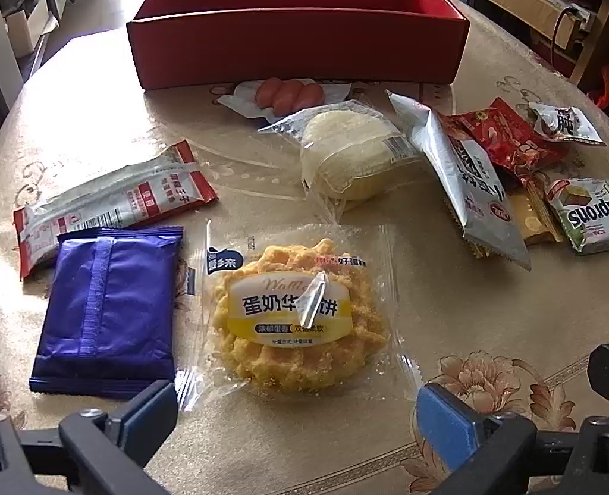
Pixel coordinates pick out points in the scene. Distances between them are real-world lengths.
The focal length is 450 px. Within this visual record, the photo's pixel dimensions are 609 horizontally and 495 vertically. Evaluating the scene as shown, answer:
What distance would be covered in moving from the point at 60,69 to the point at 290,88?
0.257 meters

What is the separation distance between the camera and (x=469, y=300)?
0.782ft

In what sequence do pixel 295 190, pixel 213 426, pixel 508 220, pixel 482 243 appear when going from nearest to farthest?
pixel 213 426, pixel 482 243, pixel 508 220, pixel 295 190

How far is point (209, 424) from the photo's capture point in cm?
18.6

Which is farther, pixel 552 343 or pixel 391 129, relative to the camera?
pixel 391 129

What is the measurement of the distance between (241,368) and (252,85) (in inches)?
9.60

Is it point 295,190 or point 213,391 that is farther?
point 295,190

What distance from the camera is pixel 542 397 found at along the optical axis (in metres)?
0.204

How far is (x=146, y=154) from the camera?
11.80 inches

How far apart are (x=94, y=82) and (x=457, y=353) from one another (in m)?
0.381

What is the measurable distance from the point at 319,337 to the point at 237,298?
0.039 m

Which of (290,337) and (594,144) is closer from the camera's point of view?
(290,337)

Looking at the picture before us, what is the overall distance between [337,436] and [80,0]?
176.4 cm

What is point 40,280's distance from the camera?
23.1 centimetres

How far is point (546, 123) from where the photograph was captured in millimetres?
330

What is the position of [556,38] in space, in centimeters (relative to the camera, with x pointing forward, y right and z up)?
(54.0, 37.9, 32.7)

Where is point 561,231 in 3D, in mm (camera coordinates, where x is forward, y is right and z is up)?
(274, 180, 14)

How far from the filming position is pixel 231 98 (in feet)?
1.048

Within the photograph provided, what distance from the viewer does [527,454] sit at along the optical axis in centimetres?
7.8

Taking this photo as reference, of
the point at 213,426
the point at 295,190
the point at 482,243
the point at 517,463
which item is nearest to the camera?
the point at 517,463

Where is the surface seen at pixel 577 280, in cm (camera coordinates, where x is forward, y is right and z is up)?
(25.2, 18.0, -1.8)

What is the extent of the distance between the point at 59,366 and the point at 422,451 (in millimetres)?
179

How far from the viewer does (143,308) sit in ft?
0.690
